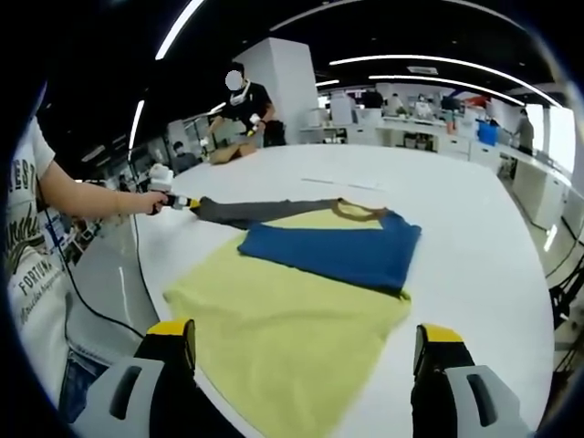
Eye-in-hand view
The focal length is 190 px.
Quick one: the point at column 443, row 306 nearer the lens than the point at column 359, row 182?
Yes.

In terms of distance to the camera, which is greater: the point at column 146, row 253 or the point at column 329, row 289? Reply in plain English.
Comparing how far the point at column 146, row 253 and the point at column 329, row 289 are from the camera, the farther is the point at column 146, row 253.

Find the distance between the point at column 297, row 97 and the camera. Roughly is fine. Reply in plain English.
From the viewpoint of this photo, the point at column 297, row 97 is 2525 millimetres away.

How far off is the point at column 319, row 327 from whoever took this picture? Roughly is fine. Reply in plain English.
The point at column 319, row 327 appears at a camera distance of 219 millimetres.

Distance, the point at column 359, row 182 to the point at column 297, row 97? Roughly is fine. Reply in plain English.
The direct distance between the point at column 359, row 182 and the point at column 297, row 97 works out to 2841 millimetres.

